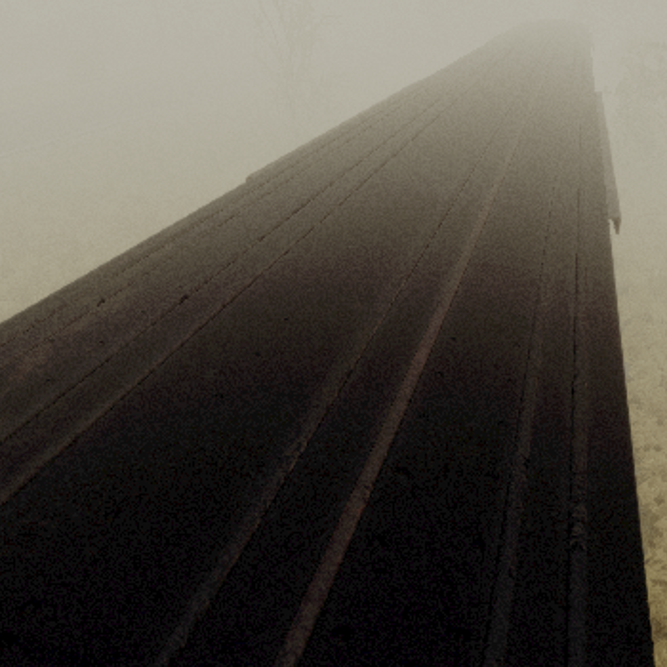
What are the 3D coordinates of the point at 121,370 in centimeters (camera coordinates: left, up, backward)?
(94, -16, -294)

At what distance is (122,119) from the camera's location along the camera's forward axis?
3307cm

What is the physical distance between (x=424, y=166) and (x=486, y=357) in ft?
10.3

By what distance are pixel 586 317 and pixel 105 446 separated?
2631 mm

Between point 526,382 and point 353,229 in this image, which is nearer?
point 526,382

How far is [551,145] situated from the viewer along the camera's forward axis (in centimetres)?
688

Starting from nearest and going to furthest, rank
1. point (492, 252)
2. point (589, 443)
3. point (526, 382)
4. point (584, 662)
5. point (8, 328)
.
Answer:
1. point (584, 662)
2. point (589, 443)
3. point (526, 382)
4. point (8, 328)
5. point (492, 252)

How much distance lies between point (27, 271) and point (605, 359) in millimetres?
15922

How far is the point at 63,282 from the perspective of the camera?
643 inches

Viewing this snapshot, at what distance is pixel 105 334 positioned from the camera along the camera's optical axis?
3.32 metres

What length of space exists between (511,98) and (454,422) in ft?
26.2

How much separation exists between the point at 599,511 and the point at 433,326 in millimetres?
1233

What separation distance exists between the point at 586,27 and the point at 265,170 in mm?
28408

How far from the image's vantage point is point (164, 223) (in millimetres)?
19501

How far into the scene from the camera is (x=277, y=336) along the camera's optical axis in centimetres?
307

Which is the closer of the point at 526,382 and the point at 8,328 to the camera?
the point at 526,382

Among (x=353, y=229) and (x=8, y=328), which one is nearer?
(x=8, y=328)

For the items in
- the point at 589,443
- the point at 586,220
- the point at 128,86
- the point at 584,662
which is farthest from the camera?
the point at 128,86

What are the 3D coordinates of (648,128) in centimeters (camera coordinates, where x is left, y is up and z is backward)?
(-1336, 867, -2379)

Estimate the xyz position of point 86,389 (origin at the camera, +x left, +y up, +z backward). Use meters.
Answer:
(1.05, -0.23, -2.84)

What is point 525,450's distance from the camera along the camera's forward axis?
2.48 m
